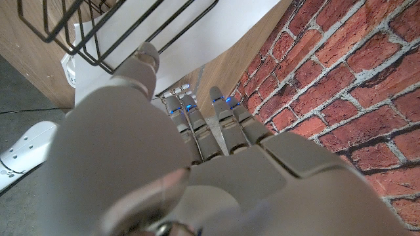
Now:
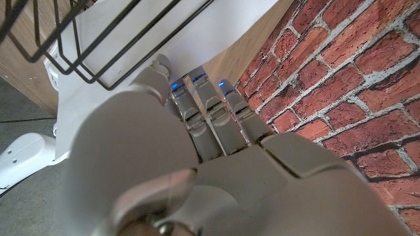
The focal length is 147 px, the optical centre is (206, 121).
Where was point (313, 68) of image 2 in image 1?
[308, 68]
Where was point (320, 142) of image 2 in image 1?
[317, 138]
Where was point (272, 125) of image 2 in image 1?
[271, 123]
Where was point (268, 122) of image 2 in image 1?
[267, 121]
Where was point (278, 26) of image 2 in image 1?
[275, 29]
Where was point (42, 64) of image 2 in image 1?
[59, 63]
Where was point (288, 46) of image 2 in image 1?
[285, 48]
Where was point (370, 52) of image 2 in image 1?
[360, 51]
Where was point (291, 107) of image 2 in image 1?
[289, 106]
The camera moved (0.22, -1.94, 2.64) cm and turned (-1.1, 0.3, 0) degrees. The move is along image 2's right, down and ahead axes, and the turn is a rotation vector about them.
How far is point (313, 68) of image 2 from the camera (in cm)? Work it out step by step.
Match in image 1: (308, 68)
Lens distortion: small
Without the rotation = (308, 68) rotated by (1.1, -0.3, 0) degrees = (308, 65)
Shift in x = 308 - 313 = -5 px, too small to triangulate
Estimated depth ≈ 45.1 cm
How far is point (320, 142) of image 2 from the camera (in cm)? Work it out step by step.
Match in image 1: (317, 138)
Lens distortion: small
Without the rotation = (317, 138) rotated by (1.1, -0.3, 0) degrees = (316, 135)
Shift in y = 135 - 142 = -7 px, too small to triangulate
Estimated depth ≈ 48.9 cm
